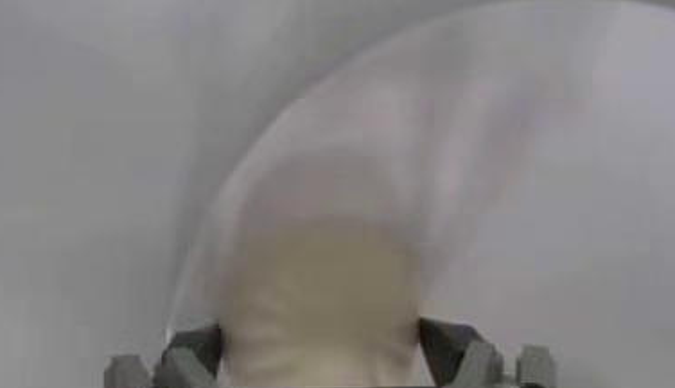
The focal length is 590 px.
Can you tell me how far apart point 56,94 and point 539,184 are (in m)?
0.215

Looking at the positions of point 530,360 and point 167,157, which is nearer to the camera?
point 530,360

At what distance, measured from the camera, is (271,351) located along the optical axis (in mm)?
248

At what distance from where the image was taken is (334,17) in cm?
26.5

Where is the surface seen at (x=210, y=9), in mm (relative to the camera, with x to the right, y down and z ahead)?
(-57, -82, 264)

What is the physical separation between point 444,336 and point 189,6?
179 mm

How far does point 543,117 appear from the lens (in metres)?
0.251

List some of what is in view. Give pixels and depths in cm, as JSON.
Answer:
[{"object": "bun", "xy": [315, 300], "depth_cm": 24.7}]

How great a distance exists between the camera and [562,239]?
0.255 m

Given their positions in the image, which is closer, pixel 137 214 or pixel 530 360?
pixel 530 360

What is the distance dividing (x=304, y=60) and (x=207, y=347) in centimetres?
13.0

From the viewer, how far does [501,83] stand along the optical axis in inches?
9.68

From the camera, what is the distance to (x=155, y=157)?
0.259 m

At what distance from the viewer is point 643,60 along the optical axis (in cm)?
24.5

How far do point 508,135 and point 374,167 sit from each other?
2.29 inches

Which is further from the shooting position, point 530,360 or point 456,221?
point 456,221

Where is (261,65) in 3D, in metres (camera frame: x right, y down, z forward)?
(-0.034, -0.057, 0.263)

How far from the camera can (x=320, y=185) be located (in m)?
0.241
